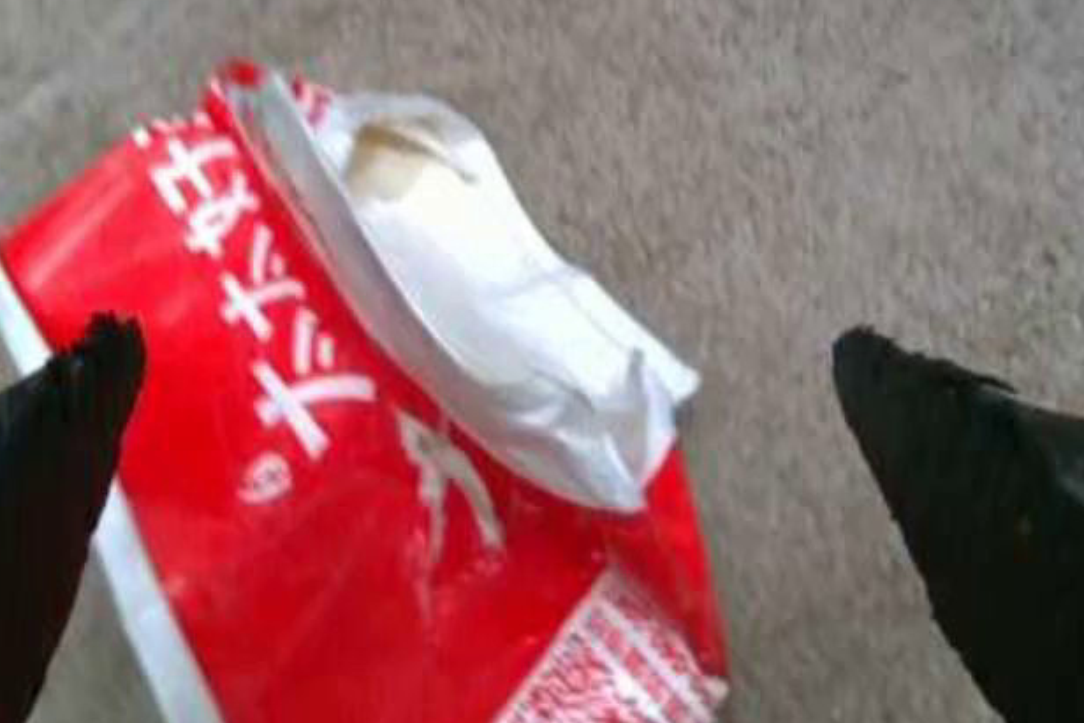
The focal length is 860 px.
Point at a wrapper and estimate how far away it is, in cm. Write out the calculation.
Location: (405, 512)
Opposite edges: (118, 609), (692, 370)
Size in the image = sqrt((692 - 118)^2 + (609 - 370)^2) = 622 px
True size ≈ 11.5 cm
Depth = focal length * true size / size in the image = 860 * 11.5 / 622 = 15.9 cm
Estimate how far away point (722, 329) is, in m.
0.184
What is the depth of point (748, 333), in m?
0.183
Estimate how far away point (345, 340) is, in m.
0.171
